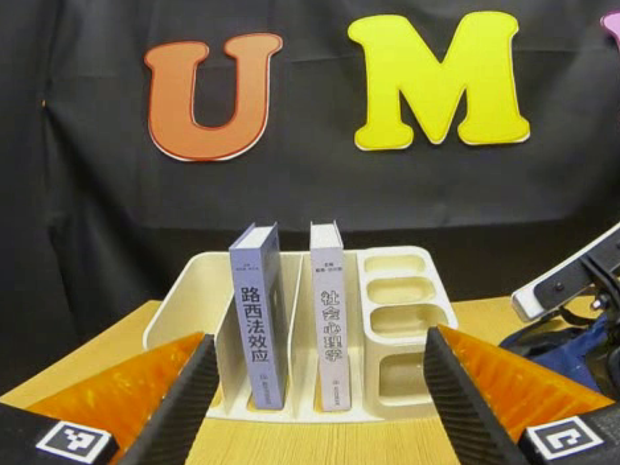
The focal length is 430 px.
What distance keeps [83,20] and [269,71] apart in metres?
0.499

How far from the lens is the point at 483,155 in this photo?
0.718m

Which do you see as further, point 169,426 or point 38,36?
point 38,36

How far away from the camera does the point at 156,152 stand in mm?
803

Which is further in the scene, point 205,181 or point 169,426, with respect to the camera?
point 205,181

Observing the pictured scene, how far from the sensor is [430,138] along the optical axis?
73.2 cm

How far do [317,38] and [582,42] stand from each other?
54.3 cm

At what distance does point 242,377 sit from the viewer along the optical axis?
1.630ft

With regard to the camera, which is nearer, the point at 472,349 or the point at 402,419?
the point at 472,349

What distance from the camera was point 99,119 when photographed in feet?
2.606

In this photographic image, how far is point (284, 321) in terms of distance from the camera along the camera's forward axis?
1.809ft

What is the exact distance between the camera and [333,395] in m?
0.450

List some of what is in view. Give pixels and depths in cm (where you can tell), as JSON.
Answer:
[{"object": "bag", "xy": [543, 340]}, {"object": "grey-blue book", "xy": [261, 333], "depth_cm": 43.7}, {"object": "white bookshelf", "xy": [406, 326], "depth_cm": 46.1}, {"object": "white book", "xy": [328, 326], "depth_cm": 42.8}]

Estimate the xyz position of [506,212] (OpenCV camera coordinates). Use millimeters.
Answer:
(367, -32, 721)

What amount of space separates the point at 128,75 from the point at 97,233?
0.401 metres

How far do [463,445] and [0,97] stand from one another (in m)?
0.990

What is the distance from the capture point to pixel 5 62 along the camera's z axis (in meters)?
0.667

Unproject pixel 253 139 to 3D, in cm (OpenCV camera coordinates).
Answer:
(-11.1, -20.0, 77.9)
